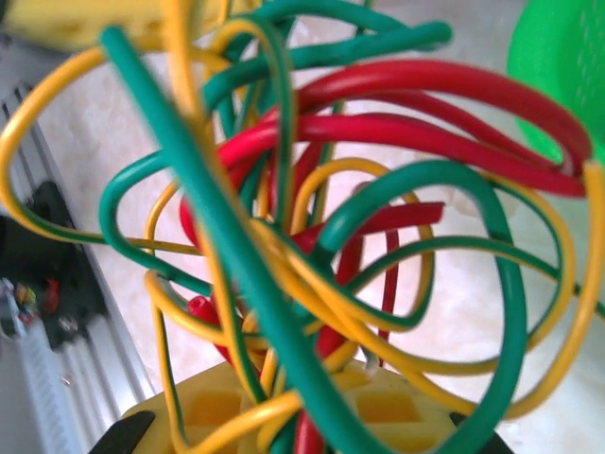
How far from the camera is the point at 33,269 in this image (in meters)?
0.35

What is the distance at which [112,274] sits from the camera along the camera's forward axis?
35.4cm

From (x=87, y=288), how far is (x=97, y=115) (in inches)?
8.29

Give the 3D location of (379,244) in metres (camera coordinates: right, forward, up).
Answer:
(0.052, 0.252, -0.009)

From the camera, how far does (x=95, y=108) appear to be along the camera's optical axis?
0.44 m

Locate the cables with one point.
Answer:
(312, 236)

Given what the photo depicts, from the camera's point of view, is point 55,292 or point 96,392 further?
point 55,292

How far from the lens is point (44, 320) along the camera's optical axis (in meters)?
0.37

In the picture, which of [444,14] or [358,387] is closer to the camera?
[358,387]

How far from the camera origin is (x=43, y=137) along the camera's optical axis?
473mm

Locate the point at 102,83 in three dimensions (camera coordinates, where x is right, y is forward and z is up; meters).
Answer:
(-0.244, 0.448, 0.179)

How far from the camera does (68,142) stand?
44.5 centimetres

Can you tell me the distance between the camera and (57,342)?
352 mm

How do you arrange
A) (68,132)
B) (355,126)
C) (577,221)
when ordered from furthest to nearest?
(68,132), (577,221), (355,126)

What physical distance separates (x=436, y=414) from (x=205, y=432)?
1.53 inches

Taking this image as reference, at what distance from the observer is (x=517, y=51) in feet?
0.49

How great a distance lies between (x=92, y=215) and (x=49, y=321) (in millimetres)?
112

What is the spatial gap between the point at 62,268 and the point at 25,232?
0.161ft
